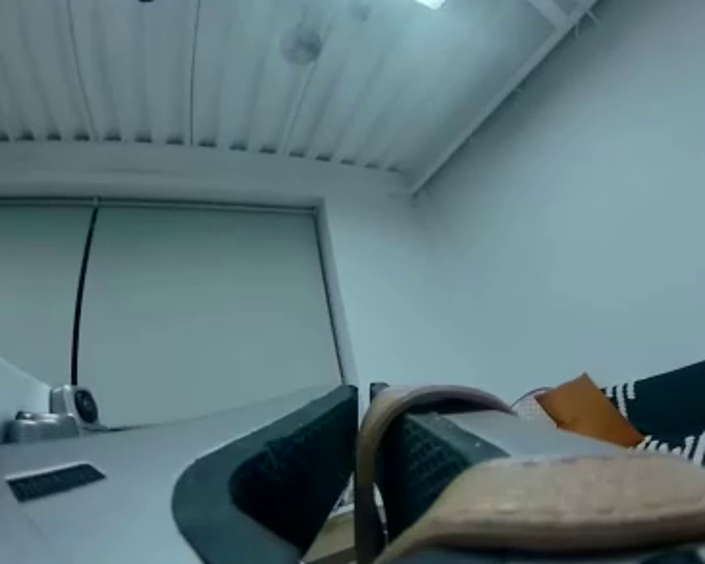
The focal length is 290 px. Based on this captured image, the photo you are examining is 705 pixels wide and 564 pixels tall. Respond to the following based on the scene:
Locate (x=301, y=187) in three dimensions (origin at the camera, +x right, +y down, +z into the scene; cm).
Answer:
(-43.5, -79.0, 235.3)

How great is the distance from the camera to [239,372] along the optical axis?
1965 millimetres

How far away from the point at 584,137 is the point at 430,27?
49.55 inches

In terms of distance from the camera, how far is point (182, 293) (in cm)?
196.2

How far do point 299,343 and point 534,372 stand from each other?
1.764 meters

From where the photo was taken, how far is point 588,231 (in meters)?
1.548

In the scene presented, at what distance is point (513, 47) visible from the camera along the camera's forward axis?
1571 millimetres

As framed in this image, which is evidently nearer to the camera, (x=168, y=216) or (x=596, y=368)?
(x=596, y=368)

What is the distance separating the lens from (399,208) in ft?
9.172

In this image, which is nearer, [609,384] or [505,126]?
[609,384]

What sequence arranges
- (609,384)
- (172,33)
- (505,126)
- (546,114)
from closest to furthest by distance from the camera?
(172,33), (609,384), (546,114), (505,126)

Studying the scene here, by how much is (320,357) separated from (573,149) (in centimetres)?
235.3

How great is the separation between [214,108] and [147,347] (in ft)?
5.704

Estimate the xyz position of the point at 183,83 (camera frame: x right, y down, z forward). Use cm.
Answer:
(-113.2, -127.3, 150.3)

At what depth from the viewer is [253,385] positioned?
197.4 cm

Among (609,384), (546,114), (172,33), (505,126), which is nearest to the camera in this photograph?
(172,33)

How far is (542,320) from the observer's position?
1.890 m

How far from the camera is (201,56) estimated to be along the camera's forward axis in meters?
1.361

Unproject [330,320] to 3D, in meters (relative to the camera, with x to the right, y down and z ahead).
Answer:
(-0.177, 0.311, 2.350)

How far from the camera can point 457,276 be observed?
8.500ft

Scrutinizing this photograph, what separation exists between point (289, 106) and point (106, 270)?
1.814 meters

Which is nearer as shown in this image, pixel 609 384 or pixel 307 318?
pixel 609 384

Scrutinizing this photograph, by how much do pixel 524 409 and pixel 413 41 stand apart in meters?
2.718
